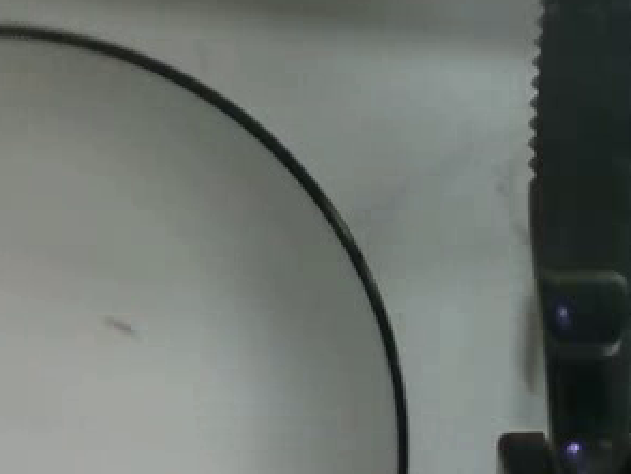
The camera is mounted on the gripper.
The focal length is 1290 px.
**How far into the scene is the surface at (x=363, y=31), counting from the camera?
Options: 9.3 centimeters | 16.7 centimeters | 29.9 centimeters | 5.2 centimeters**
29.9 centimeters

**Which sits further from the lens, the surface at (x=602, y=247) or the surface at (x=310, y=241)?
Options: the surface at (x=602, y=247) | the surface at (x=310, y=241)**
the surface at (x=310, y=241)

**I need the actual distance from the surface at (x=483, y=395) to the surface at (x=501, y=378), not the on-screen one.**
0.6 centimeters.

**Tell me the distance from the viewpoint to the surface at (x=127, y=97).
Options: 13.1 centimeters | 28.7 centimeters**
28.7 centimeters

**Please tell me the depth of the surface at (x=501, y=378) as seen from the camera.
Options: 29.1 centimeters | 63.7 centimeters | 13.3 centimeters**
29.1 centimeters

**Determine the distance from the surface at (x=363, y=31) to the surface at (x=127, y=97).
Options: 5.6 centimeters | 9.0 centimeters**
5.6 centimeters

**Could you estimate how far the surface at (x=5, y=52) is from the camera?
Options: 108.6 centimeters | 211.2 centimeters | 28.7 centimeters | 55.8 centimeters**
28.7 centimeters

